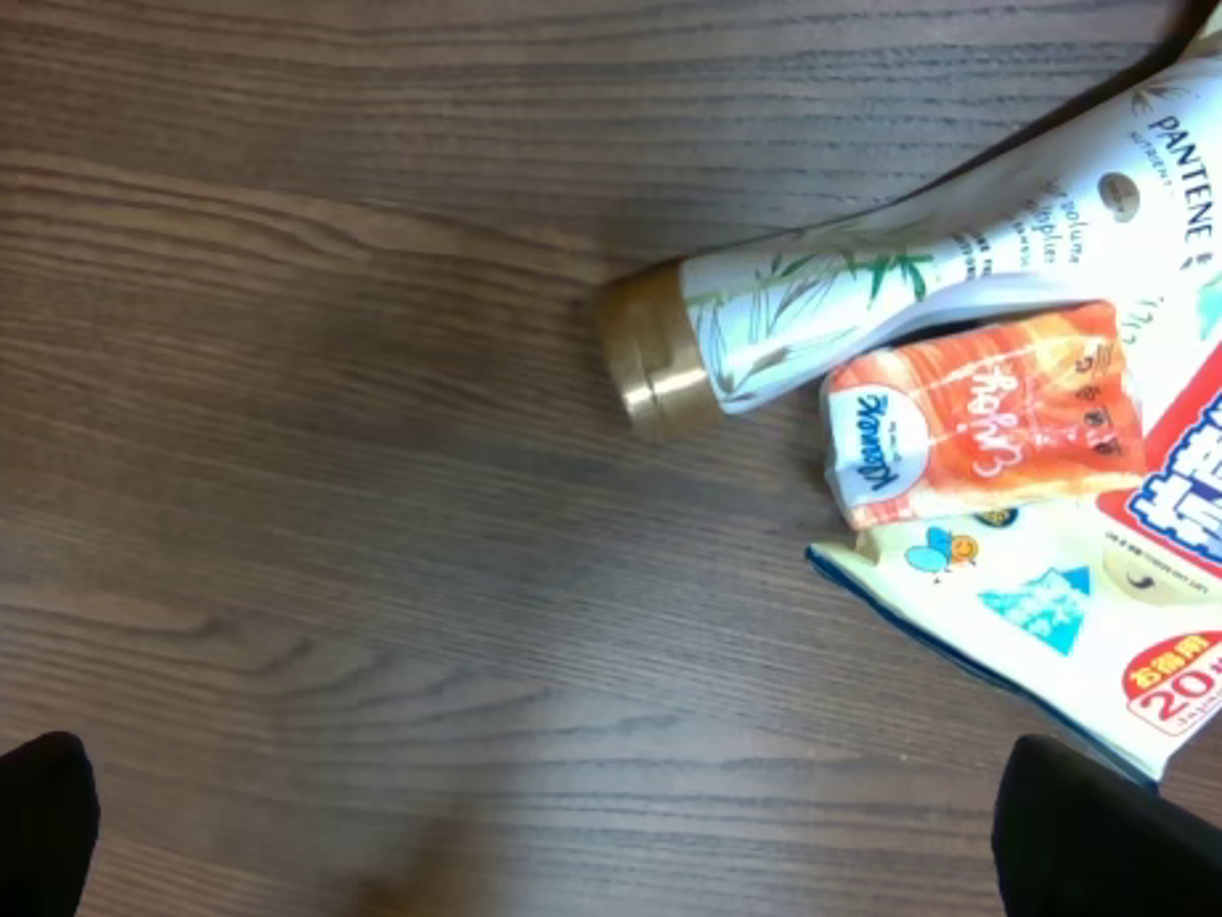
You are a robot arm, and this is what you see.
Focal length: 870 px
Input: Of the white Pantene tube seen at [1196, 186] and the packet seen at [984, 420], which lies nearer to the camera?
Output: white Pantene tube
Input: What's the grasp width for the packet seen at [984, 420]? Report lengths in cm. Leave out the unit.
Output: 4.9
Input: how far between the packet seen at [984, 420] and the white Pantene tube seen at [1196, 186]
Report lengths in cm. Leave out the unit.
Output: 7.0
